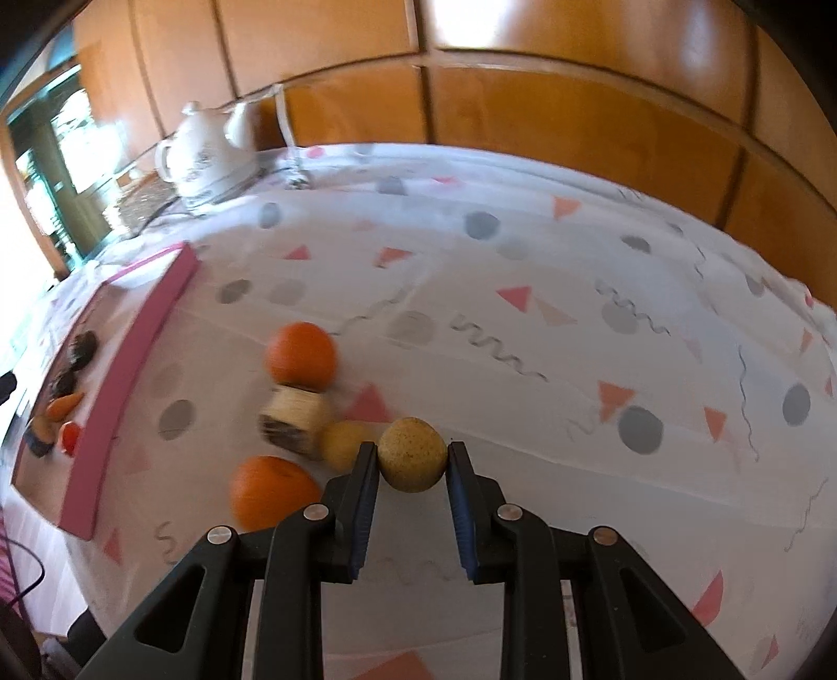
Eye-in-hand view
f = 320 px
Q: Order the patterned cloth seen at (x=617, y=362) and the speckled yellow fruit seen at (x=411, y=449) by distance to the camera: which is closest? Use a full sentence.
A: Measured from the camera, the closer of the patterned cloth seen at (x=617, y=362) and the speckled yellow fruit seen at (x=411, y=449) is the speckled yellow fruit.
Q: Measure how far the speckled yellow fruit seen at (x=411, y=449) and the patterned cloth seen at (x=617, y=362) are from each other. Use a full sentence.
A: The speckled yellow fruit seen at (x=411, y=449) and the patterned cloth seen at (x=617, y=362) are 14.4 cm apart.
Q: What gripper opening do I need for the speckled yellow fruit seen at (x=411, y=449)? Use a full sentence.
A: The real-world width of the speckled yellow fruit seen at (x=411, y=449) is close to 2.6 cm.
